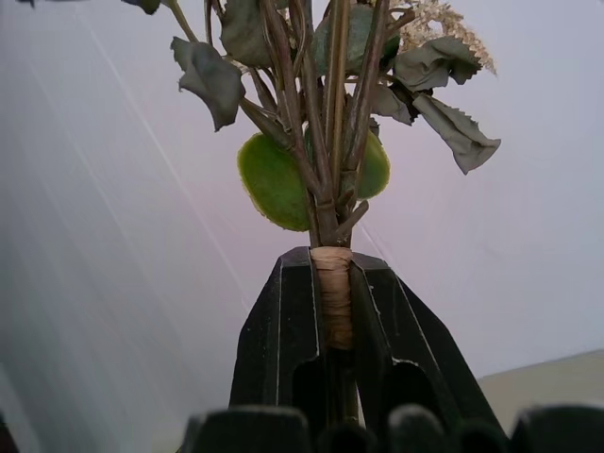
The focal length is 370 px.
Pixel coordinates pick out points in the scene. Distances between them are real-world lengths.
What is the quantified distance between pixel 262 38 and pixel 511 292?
0.566m

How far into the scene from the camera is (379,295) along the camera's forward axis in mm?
73

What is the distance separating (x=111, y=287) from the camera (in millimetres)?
910

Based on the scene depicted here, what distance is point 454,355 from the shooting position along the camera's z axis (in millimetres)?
66

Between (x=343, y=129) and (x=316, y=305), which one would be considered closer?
(x=316, y=305)

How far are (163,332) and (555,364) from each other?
2.456 ft

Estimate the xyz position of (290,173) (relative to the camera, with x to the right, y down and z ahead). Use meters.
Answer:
(-0.002, -0.016, 0.112)

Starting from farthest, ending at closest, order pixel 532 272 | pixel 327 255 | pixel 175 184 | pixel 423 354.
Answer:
pixel 175 184 > pixel 532 272 > pixel 327 255 > pixel 423 354

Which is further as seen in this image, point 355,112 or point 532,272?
point 532,272

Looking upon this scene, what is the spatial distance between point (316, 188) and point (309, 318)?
41mm

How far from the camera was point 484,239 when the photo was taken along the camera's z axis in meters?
0.546

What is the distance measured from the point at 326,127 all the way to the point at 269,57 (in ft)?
0.087

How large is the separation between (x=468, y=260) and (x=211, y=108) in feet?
1.803

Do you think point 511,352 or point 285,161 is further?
point 511,352

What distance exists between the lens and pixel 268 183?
0.373 feet

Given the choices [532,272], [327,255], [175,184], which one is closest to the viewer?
[327,255]

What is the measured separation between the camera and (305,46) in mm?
103

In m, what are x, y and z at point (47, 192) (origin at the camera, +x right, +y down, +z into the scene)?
(-0.645, -0.084, 0.953)

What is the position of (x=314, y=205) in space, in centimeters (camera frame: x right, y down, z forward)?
(0.5, -0.6, 10.3)

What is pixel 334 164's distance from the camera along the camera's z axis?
9.9cm

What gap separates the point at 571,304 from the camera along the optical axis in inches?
19.72

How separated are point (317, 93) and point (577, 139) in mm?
486

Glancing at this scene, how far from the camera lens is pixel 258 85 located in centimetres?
11.3
